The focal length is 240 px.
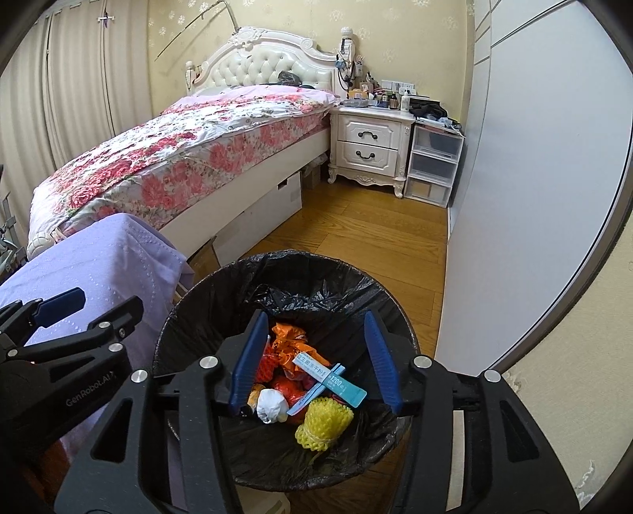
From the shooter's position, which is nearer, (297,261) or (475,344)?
(297,261)

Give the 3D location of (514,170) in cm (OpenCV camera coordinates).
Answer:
(46.3, -19.8, 40.4)

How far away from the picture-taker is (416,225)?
1326 mm

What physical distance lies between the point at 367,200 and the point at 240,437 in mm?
1494

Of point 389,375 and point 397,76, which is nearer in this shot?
point 389,375

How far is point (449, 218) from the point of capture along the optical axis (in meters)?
1.372

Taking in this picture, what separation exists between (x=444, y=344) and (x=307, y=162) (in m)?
1.202

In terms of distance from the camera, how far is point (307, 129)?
1232 millimetres

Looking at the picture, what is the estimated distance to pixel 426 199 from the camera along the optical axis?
1.510 metres

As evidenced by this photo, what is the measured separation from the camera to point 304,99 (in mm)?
1151

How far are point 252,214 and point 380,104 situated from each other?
3.788 feet

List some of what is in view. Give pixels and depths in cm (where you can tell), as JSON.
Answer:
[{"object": "white crumpled wad", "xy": [271, 405], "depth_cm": 23.3}, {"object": "yellow foam net", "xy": [323, 425]}, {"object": "bin", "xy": [190, 308], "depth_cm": 26.2}, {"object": "teal packet", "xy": [330, 380], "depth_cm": 25.0}]

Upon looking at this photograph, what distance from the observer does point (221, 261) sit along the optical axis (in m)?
1.025

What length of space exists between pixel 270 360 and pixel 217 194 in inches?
28.15

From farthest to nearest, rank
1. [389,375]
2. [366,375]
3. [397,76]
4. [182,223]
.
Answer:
1. [397,76]
2. [182,223]
3. [366,375]
4. [389,375]

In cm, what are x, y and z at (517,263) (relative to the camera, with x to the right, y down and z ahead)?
(37.2, 1.5, 33.9)

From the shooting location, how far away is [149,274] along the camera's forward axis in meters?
0.273

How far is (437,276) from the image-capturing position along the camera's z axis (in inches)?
40.39
